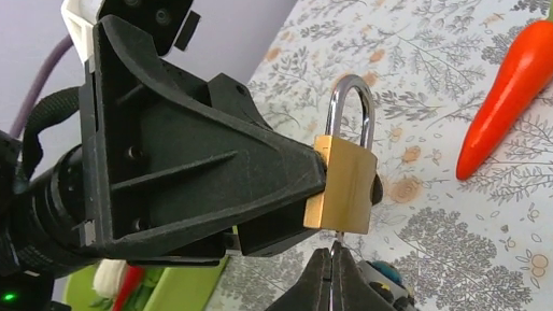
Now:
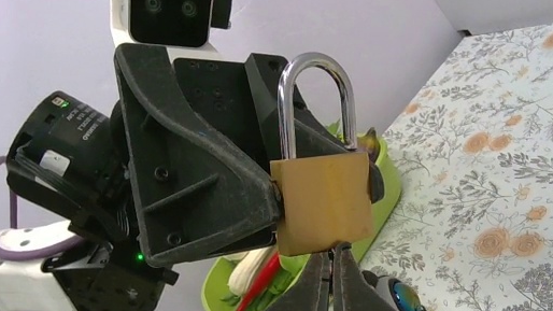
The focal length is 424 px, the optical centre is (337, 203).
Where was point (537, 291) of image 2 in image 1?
[421, 238]
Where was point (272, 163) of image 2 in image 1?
moved
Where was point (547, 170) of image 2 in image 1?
[415, 106]
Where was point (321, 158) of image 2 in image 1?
moved
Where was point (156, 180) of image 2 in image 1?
moved
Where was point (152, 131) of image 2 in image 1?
moved
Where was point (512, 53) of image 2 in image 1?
out of view
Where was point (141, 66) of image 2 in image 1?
moved
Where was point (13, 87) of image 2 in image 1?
out of view
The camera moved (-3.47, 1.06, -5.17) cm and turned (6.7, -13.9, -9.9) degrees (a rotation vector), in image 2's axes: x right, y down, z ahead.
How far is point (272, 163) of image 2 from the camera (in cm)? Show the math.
Match in image 1: it moved, so can't triangulate
Estimated depth: about 13.4 cm
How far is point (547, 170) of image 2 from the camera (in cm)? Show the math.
Match in image 1: (415, 106)
Lens distortion: small
With the camera's turn undone = (415, 106) rotated by (-6.7, 13.9, 9.9) degrees = (538, 176)
Shift in x = 538 - 547 = -9 px, too small to triangulate
Estimated depth: about 46.7 cm
